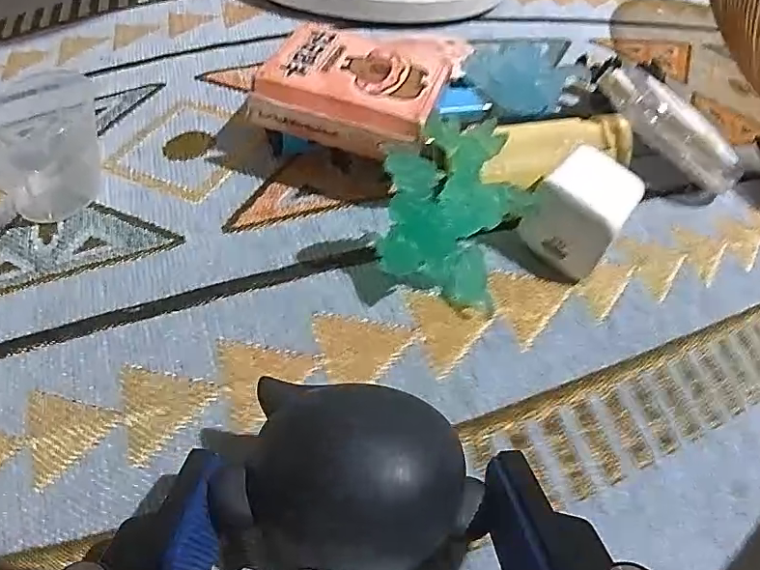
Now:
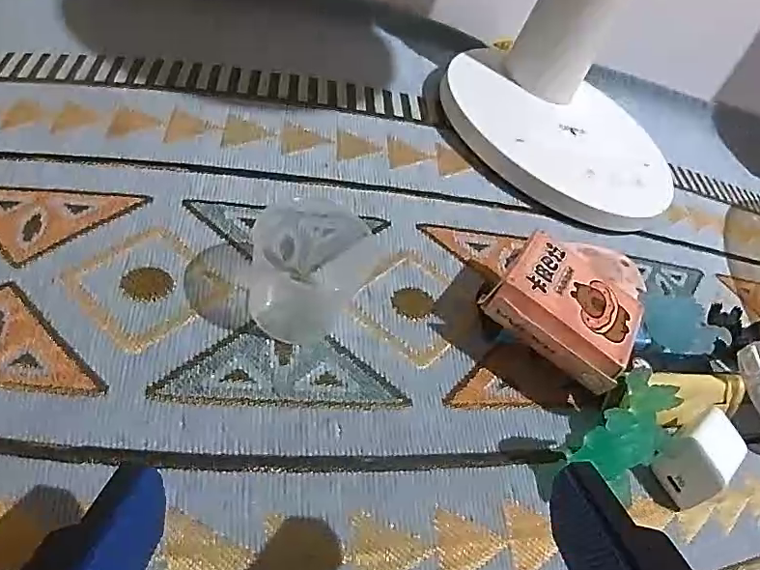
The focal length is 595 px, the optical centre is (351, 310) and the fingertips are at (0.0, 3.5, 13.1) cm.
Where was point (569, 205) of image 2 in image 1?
[375, 8]
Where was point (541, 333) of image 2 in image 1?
[311, 117]
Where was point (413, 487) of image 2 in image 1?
[191, 325]
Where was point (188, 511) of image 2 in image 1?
out of view
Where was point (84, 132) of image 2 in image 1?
out of view
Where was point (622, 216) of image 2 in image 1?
[444, 3]
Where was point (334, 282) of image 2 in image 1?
[101, 154]
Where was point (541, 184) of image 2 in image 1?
out of view
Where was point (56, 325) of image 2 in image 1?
out of view
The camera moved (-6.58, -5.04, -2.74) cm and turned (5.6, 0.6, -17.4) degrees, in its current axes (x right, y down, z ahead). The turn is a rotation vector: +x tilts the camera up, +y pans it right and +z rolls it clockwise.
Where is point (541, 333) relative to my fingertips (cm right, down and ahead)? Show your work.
Match in image 1: (311, 117)
Lens distortion: small
With the camera's turn undone = (311, 117) rotated by (-5.6, -0.6, 17.4) degrees = (355, 175)
Shift in x = 355 - 541 = -186 px
Pixels from centre = 355 - 351 = 4 px
Depth = (focal length · move right - pixels from centre · move ahead) / shift = (595 · (-6.58) - 4 · (-2.74)) / (-186) = (-3915.1 - (-10.96)) / (-186) = -3904.14 / (-186) = 21.0 cm
Right of the camera ≈ 6.9 cm
Down from the camera ≈ 0.9 cm
From the fingertips = (right, down, depth) - fingertips = (6.9, 0.9, 21.0) - (0.0, 3.5, 13.1) = (6.9, -2.6, 7.9) cm
If I closed now, would that point be between the fingertips? no
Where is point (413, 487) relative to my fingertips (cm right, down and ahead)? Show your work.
Match in image 1: (191, 325)
Lens distortion: small
With the camera's turn undone = (191, 325) rotated by (-5.6, -0.6, 17.4) degrees = (178, 333)
Shift in x = 178 - 413 = -235 px
Pixels from centre = 178 - 351 = -173 px
Depth = (focal length · move right - pixels from centre · move ahead) / shift = (595 · (-6.58) - (-173) · (-2.74)) / (-235) = (-3915.1 - 474.02) / (-235) = -4389.12 / (-235) = 18.7 cm
Right of the camera ≈ 2.0 cm
Down from the camera ≈ 5.8 cm
From the fingertips = (right, down, depth) - fingertips = (2.0, 5.8, 18.7) - (0.0, 3.5, 13.1) = (2.0, 2.3, 5.6) cm
If I closed now, would that point be between the fingertips? no
